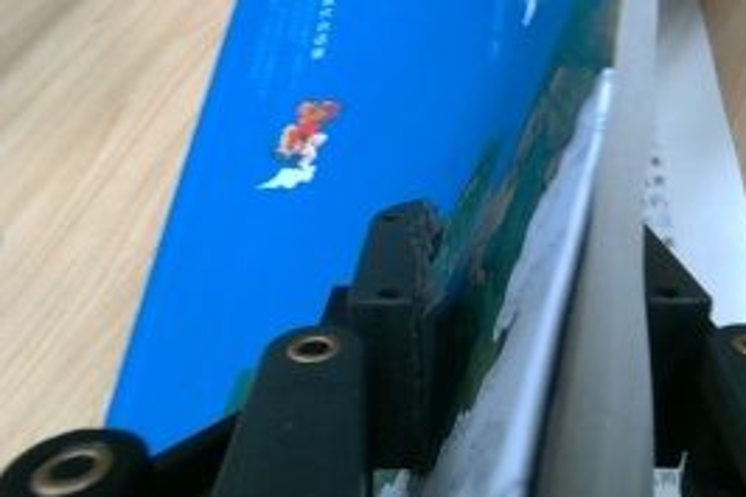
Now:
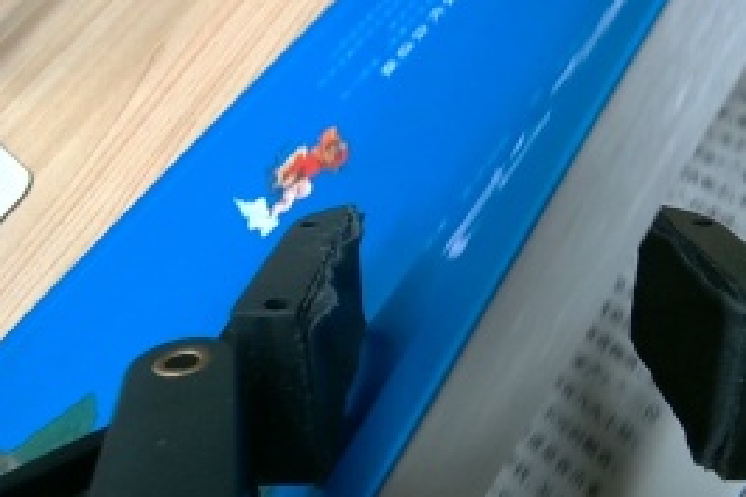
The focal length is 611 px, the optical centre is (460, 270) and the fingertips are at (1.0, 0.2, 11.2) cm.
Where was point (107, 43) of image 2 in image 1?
[65, 105]
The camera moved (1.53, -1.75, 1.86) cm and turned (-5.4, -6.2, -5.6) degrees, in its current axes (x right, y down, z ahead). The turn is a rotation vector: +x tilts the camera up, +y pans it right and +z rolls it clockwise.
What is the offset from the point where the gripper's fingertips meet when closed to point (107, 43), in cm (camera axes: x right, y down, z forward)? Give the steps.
Match in image 1: (65, 105)
Lens distortion: small
Without the rotation = (65, 105) rotated by (5.4, 6.2, 5.6) degrees = (162, 19)
Disparity in x = 162 - 107 = 55 px
Pixels from centre = 162 - 460 = -298 px
Depth = (focal length * move right - pixels from centre * move ahead) / disparity = (611 * 1.53 - (-298) * 1.86) / 55 = (934.83 - (-554.28)) / 55 = 1489.11 / 55 = 27.1 cm
Right of the camera ≈ -15.8 cm
Down from the camera ≈ -10.2 cm
From the fingertips = (right, down, depth) - fingertips = (-15.8, -10.2, 27.1) - (1.0, 0.2, 11.2) = (-16.8, -10.4, 15.9) cm
Is that point where the fingertips would close? no
